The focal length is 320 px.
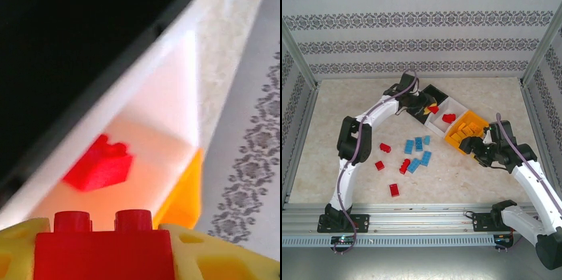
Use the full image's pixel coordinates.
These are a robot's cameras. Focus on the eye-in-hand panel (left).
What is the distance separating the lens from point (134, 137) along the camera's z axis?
0.25 metres

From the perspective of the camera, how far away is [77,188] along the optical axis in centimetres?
17.6

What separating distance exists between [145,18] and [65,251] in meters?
0.10

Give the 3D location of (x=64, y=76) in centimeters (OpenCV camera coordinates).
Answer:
(-3.0, -2.5, 12.1)

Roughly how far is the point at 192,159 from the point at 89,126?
5.62 inches

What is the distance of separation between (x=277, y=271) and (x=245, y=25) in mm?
497

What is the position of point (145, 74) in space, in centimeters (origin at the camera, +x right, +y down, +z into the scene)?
(0.2, -3.0, 14.2)

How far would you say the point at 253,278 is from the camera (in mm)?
67

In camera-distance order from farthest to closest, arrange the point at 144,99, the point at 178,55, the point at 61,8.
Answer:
1. the point at 144,99
2. the point at 178,55
3. the point at 61,8

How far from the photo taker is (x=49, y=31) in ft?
0.47

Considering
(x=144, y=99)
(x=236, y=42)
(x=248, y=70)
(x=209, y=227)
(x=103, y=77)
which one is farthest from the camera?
(x=209, y=227)

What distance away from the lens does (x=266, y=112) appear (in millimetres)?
592

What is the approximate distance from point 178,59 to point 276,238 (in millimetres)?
517

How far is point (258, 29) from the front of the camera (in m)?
0.59

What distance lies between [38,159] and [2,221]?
0.02 meters

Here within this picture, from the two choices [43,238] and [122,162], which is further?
[122,162]

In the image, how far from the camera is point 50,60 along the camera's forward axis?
129 millimetres

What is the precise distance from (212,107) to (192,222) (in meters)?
0.23

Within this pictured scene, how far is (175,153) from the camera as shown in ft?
0.79

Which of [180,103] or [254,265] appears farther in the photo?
[180,103]

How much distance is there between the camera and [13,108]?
11.4 centimetres

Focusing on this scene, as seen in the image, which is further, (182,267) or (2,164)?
(2,164)

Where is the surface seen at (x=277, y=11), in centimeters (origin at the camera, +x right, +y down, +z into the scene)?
(24.3, -22.8, 57.5)
